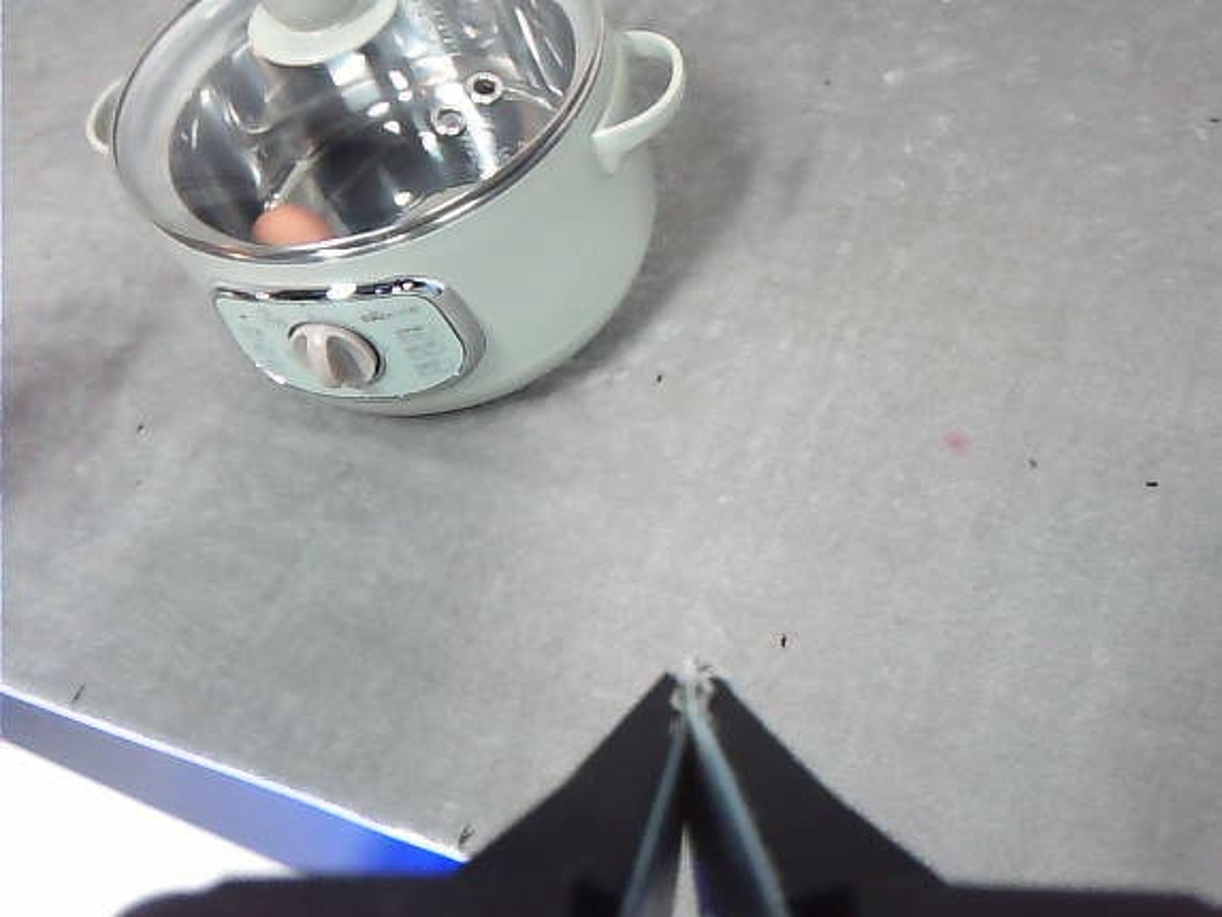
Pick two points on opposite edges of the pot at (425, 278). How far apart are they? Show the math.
True size ≈ 24.0 cm
Edge pixels: (139, 207), (655, 207)
Size in the image = 655 − 139 = 516 px
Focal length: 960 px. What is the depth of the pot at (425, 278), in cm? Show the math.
Distance = focal length × true size ÷ size in the image = 960 × 24.0 ÷ 516 = 44.7 cm
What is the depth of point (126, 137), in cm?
45.5
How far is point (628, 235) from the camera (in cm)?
49.1
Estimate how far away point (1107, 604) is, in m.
0.420
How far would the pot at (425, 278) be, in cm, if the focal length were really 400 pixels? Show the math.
Distance = focal length × true size ÷ size in the image = 400 × 24.0 ÷ 516 = 18.6 cm
